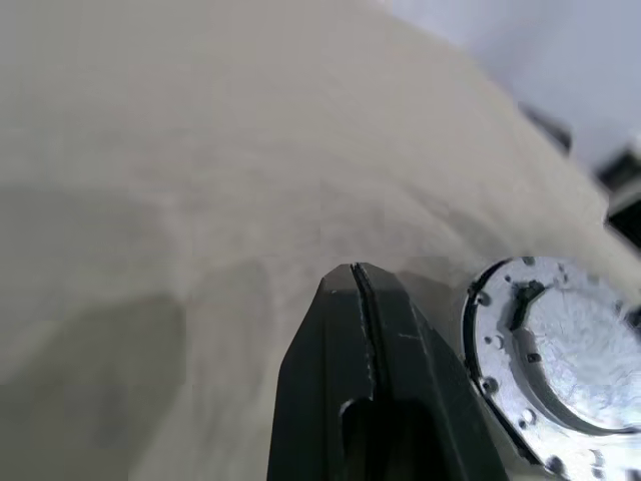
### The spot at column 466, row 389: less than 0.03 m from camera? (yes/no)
no

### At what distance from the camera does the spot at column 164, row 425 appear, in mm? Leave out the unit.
108

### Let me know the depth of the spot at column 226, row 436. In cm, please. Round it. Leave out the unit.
11

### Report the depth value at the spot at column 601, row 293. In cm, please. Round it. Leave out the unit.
18

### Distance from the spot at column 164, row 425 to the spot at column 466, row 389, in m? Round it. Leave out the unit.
0.09

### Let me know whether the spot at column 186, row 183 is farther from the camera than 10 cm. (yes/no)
yes

